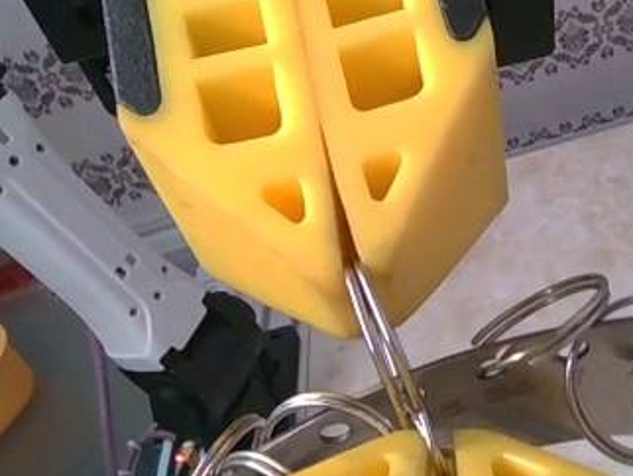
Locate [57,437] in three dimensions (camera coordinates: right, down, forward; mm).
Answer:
(-224, 174, 741)

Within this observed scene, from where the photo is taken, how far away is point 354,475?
8.2 centimetres

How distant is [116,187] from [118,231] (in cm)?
40.0

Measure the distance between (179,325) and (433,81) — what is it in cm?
45.2

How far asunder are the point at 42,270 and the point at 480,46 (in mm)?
436

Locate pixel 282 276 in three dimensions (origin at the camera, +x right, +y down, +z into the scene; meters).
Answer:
(-0.004, 0.005, 0.101)

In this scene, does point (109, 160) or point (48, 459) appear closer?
point (48, 459)

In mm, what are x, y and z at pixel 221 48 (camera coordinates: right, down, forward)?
(-13, -27, 110)

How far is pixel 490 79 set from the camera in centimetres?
10.0

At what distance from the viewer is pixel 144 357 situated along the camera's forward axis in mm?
522

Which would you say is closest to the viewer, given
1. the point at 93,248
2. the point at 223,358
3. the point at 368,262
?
the point at 368,262

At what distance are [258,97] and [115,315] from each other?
1.398 ft

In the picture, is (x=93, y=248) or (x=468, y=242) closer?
(x=468, y=242)

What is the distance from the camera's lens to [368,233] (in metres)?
0.094

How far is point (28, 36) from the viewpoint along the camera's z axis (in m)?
0.771

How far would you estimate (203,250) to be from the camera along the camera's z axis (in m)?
0.117

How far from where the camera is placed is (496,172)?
111 millimetres

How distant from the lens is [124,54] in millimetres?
107

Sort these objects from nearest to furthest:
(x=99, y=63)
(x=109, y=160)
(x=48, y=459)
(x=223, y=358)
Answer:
(x=99, y=63), (x=223, y=358), (x=48, y=459), (x=109, y=160)

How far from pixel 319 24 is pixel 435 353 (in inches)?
21.73

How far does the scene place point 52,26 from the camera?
5.99 inches

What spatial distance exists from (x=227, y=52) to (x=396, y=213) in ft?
0.119

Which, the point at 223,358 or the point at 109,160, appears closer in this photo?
the point at 223,358
